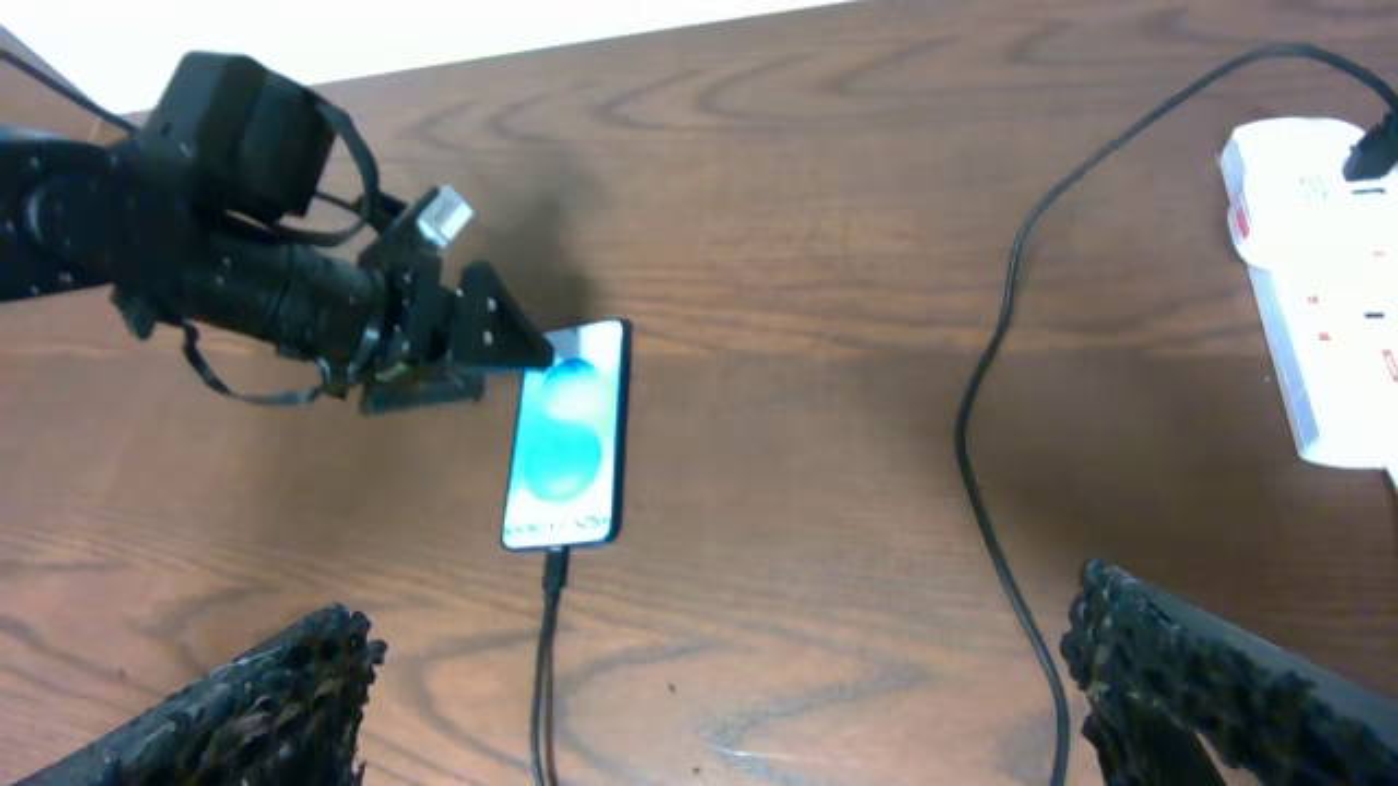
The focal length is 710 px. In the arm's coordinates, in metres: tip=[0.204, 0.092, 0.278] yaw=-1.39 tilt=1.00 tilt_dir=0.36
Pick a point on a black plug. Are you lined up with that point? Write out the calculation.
Black plug: at (1370, 160)
Going straight down, the gripper lands at: (853, 770)
Offset right in the picture: about 0.276 m
Offset up in the picture: about 0.251 m
Picture right, in the arm's axes = (cos(yaw), sin(yaw)) = (cos(-1.39), sin(-1.39)) = (0.180, -0.984)
Picture up, in the arm's axes = (-sin(yaw), cos(yaw)) = (0.984, 0.180)
Move = offset right * picture right + offset up * picture up = 0.276 * (0.180, -0.984) + 0.251 * (0.984, 0.180) = (0.297, -0.226) m
Goal = tip + move = (0.204, 0.092) + (0.297, -0.226) = (0.501, -0.134) m
Distance to move = sqrt(0.297^2 + (-0.226)^2) = 0.373 m
Lined up (within 0.02 m)? 0.373 >= 0.02, so no
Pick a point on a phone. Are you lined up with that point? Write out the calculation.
Phone: at (571, 429)
Going straight down, the gripper lands at: (853, 770)
Offset right in the picture: about -0.157 m
Offset up in the picture: about 0.195 m
Picture right, in the arm's axes = (cos(yaw), sin(yaw)) = (cos(-1.39), sin(-1.39)) = (0.180, -0.984)
Picture up, in the arm's axes = (-sin(yaw), cos(yaw)) = (0.984, 0.180)
Move = offset right * picture right + offset up * picture up = -0.157 * (0.180, -0.984) + 0.195 * (0.984, 0.180) = (0.164, 0.190) m
Goal = tip + move = (0.204, 0.092) + (0.164, 0.190) = (0.368, 0.282) m
Distance to move = sqrt(0.164^2 + 0.190^2) = 0.251 m
Lined up (within 0.02 m)? 0.251 >= 0.02, so no
